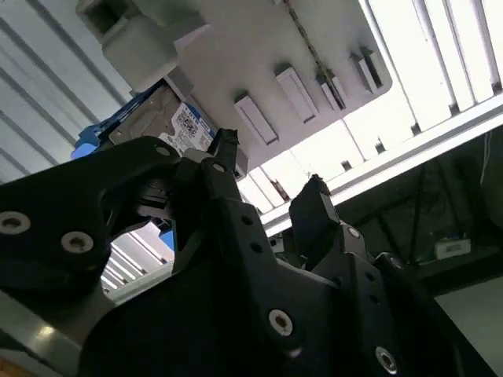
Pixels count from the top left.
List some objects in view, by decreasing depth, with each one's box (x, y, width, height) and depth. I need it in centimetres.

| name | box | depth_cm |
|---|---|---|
| white plastic fixture | [234, 95, 44, 50] | 30.0 |
| white plastic fixture | [276, 67, 42, 56] | 28.7 |
| white plastic fixture | [318, 76, 30, 35] | 27.3 |
| white plastic fixture | [351, 53, 27, 40] | 26.5 |

